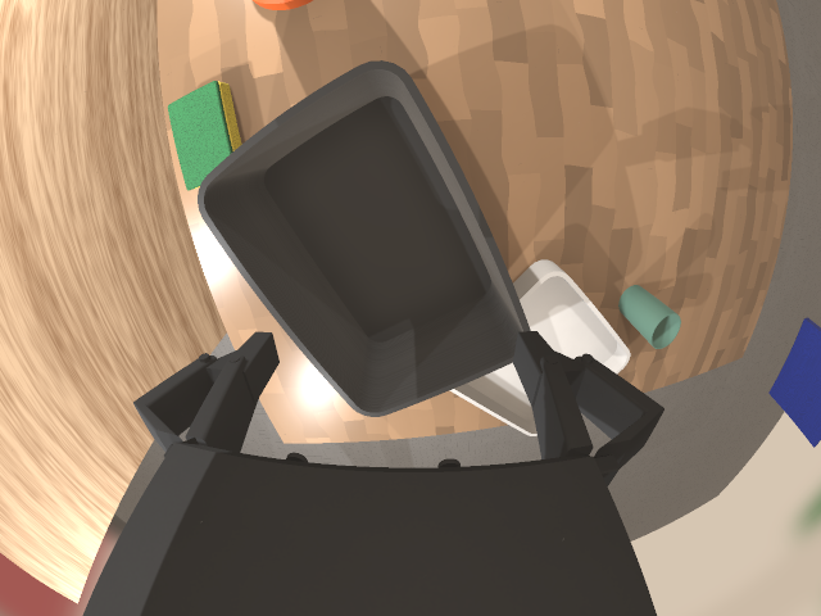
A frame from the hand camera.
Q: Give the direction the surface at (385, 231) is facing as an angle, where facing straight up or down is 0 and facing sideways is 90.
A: 0 degrees
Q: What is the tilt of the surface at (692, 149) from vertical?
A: 90 degrees
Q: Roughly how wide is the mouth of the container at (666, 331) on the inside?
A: 4.3cm
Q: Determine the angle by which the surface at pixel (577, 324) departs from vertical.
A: 90 degrees
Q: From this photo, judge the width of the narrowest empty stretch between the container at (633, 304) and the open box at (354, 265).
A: 16.7cm
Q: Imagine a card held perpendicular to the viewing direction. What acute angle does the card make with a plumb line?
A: 61 degrees
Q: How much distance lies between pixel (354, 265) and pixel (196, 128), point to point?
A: 20.0cm
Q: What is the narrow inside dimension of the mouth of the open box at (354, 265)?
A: 14.2cm
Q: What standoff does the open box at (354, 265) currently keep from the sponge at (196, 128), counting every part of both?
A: 1.6cm
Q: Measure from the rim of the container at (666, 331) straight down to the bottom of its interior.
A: 6.8cm
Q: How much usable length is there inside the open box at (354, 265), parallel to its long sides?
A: 21.1cm
